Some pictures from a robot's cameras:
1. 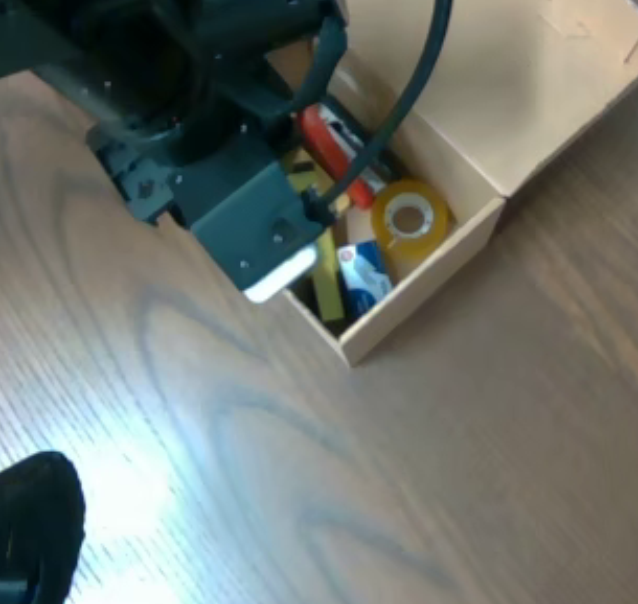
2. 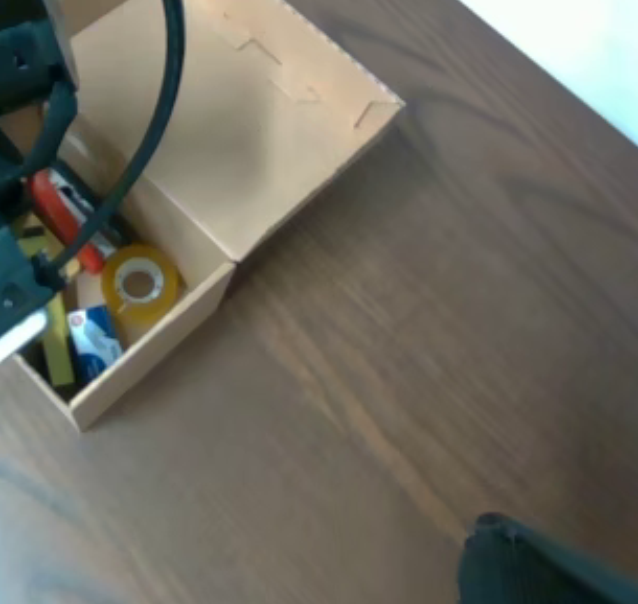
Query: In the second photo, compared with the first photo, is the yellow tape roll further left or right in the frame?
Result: Left.
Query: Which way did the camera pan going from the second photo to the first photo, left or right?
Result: Left.
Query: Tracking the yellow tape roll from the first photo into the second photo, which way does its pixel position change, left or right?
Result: Left.
